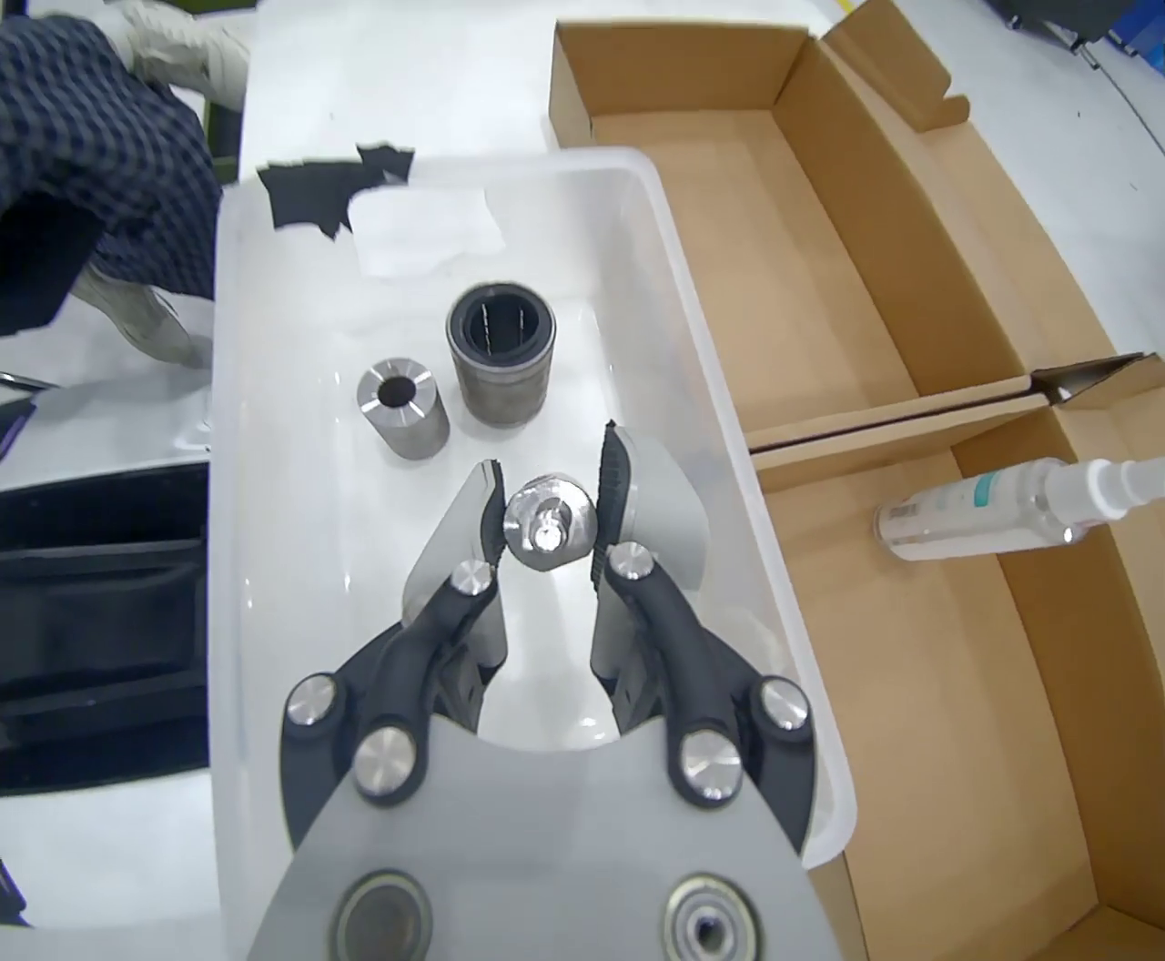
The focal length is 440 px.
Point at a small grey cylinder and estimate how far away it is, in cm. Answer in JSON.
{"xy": [403, 409], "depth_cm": 21.2}
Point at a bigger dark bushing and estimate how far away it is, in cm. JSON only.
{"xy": [501, 366], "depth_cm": 20.0}
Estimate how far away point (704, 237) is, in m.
0.32
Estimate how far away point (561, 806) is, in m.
0.05
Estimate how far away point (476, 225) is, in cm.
22.7
